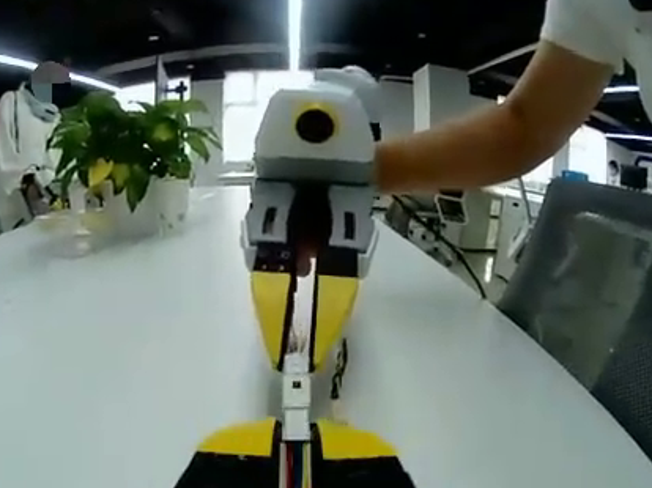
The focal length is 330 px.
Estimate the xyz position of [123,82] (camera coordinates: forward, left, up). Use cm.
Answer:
(454.0, 345.5, 292.7)

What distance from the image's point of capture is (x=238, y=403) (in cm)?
18.4

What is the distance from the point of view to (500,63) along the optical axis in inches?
161.93

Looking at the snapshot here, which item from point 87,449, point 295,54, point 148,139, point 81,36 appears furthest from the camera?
point 295,54

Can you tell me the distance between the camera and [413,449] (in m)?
0.15

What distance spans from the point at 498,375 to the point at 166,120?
25.64 inches

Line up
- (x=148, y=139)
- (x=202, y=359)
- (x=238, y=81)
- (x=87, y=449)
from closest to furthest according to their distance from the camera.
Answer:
(x=87, y=449)
(x=202, y=359)
(x=148, y=139)
(x=238, y=81)

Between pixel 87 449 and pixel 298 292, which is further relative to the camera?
pixel 298 292

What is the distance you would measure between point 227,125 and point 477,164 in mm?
5648

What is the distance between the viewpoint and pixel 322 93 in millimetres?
188

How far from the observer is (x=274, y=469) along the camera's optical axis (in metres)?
0.07

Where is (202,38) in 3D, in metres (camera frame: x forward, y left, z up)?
(3.848, 1.680, 2.978)

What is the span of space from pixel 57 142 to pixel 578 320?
882mm

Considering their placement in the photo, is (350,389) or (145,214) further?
(145,214)

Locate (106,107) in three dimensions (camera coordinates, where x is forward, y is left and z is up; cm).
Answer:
(49.4, 41.0, 27.0)

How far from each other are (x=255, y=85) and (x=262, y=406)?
587.0 centimetres

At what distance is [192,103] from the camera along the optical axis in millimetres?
610

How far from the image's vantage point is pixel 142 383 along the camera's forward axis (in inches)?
7.45

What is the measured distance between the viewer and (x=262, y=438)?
88 millimetres

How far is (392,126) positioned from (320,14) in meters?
2.47

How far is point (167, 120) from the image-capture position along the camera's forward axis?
558 mm

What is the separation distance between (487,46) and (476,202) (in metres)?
2.37
